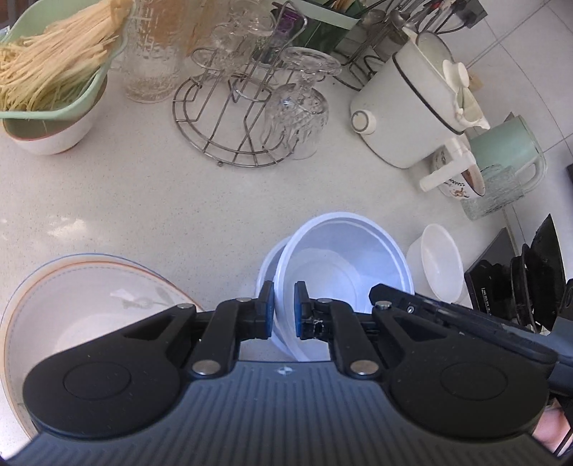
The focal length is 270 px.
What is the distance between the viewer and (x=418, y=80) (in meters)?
0.298

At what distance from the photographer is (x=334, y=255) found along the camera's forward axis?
0.700 feet

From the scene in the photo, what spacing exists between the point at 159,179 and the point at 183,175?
2.5 cm

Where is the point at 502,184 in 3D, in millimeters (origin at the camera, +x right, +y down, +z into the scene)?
(474, -88, 439)

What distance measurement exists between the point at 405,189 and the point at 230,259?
327 mm

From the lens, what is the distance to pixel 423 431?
0.035 metres

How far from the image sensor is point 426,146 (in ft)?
1.220

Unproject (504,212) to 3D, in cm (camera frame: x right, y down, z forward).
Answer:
(77.5, -4.4, 71.4)

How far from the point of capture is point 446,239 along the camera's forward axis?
1.210 ft

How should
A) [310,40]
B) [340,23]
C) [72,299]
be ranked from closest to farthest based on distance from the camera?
[72,299]
[340,23]
[310,40]

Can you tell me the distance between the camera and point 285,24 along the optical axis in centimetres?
26.8

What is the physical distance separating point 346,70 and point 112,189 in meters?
0.512

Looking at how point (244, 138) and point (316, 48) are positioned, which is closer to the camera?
point (244, 138)

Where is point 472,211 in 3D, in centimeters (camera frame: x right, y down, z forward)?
(43.8, -3.0, 51.5)

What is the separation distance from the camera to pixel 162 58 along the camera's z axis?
223 mm

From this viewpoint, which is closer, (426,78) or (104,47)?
(104,47)

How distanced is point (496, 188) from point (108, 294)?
26.71 inches

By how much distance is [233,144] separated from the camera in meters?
0.299

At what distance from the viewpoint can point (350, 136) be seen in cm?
40.8

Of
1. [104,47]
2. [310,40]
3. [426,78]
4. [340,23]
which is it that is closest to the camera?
[104,47]

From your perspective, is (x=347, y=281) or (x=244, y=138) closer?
(x=347, y=281)

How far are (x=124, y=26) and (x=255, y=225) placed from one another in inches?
8.91

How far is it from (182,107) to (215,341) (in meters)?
0.296
